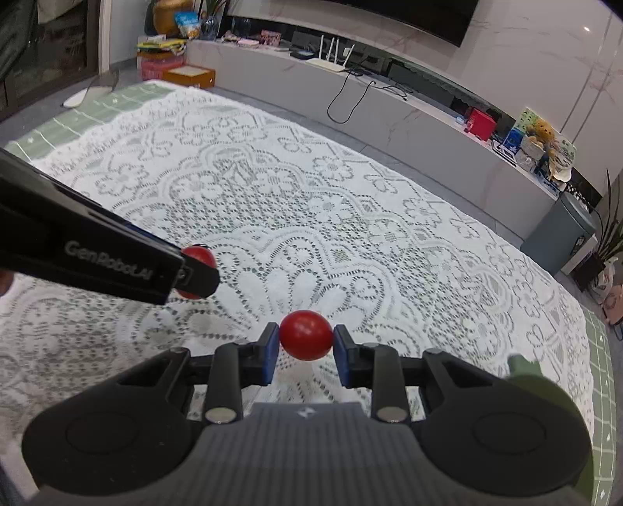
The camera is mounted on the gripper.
[request] Need depth of point column 133, row 354 from the camera. (in mm) Return JSON.
[reply] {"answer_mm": 175}
[request] If I drew a straight line from point column 362, row 132 to point column 210, row 453, how long would it be? (in mm) Return JSON.
[reply] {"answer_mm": 1532}
[request] How far does point column 292, row 118 lie from the point of view of this shot? (in mm) Return JSON.
[reply] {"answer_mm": 1410}
[request] So is point column 210, row 453 further from the camera than 20 mm, would you say? Return JSON.
[reply] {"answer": true}
[request] How far does the camera sit from point column 185, row 60? (in mm) Return JSON.
[reply] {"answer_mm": 1506}
[request] Tell me the distance between the camera and point column 362, row 132. (in mm) Return JSON.
[reply] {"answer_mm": 1372}
[request] Does point column 90, row 87 sit beyond the 2000 mm mark from the camera? Return JSON.
[reply] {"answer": false}
[request] I'd like the distance from the camera to point column 257, row 132. (in mm) Return JSON.
[reply] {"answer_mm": 410}
